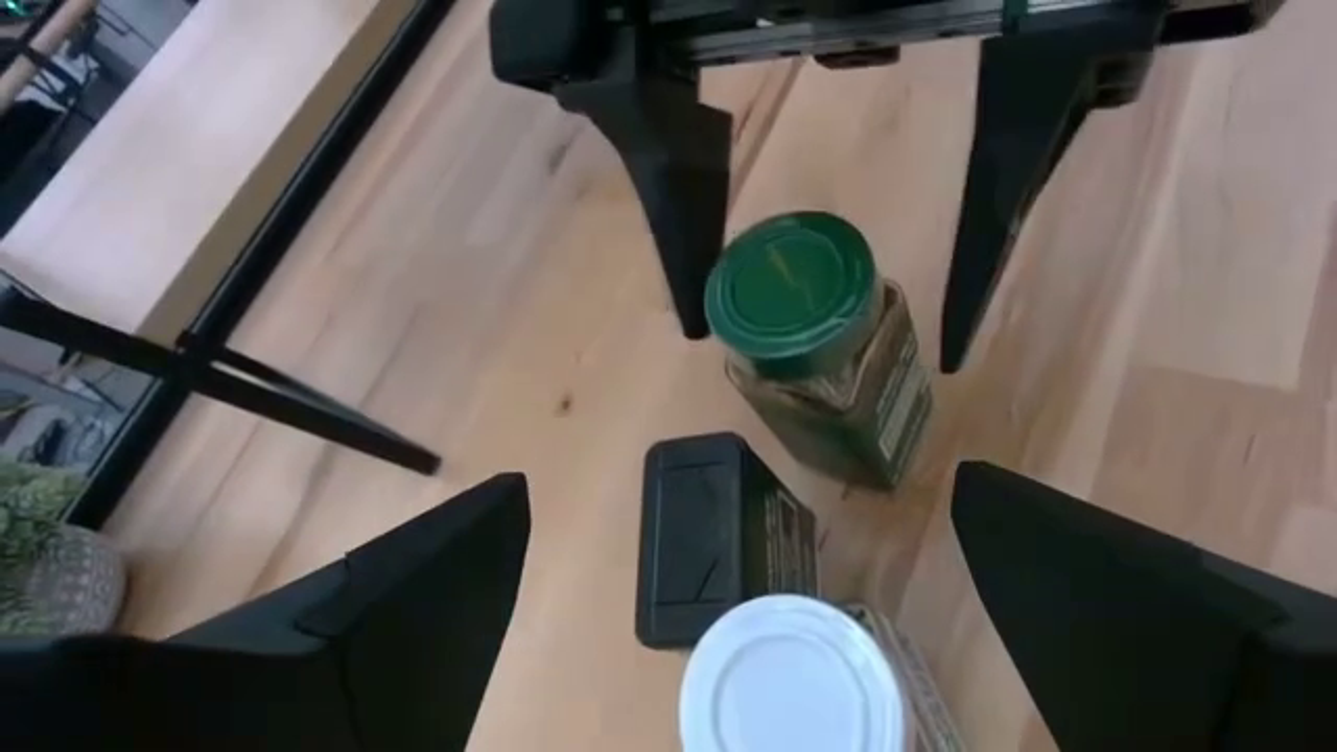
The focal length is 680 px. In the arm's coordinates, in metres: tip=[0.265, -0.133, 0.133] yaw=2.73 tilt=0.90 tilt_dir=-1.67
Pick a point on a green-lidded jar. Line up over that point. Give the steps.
Green-lidded jar: at (805, 312)
Spot straight below the gripper: (861, 627)
Error right in the image: about 0.008 m, ignoring height (the point only appears left of the landing spot because of the viewpoint)
Error up in the image: about 0.058 m
Image right, in the arm's axes = (cos(yaw), sin(yaw)) = (cos(2.73), sin(2.73)) = (-0.916, 0.400)
Image up, in the arm's axes = (-sin(yaw), cos(yaw)) = (-0.400, -0.916)
Move = error right * image right + error up * image up = 0.008 * (-0.916, 0.400) + 0.058 * (-0.400, -0.916) = (-0.031, -0.050) m
Goal = tip + move = (0.265, -0.133) + (-0.031, -0.050) = (0.234, -0.183) m
Distance to move = sqrt((-0.031)^2 + (-0.050)^2) = 0.059 m
Lined up already (within 0.02 m)? 0.059 >= 0.02, so no
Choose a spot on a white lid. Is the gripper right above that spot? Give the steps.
White lid: at (790, 690)
Spot straight below the gripper: (861, 627)
Error right in the image: about -0.002 m
Error up in the image: about -0.026 m
Image right, in the arm's axes = (cos(yaw), sin(yaw)) = (cos(2.73), sin(2.73)) = (-0.916, 0.400)
Image up, in the arm's axes = (-sin(yaw), cos(yaw)) = (-0.400, -0.916)
Move = error right * image right + error up * image up = -0.002 * (-0.916, 0.400) + (-0.026) * (-0.400, -0.916) = (0.012, 0.023) m
Goal = tip + move = (0.265, -0.133) + (0.012, 0.023) = (0.277, -0.110) m
Distance to move = sqrt(0.012^2 + 0.023^2) = 0.026 m
Lined up (within 0.02 m)? 0.026 >= 0.02, so no
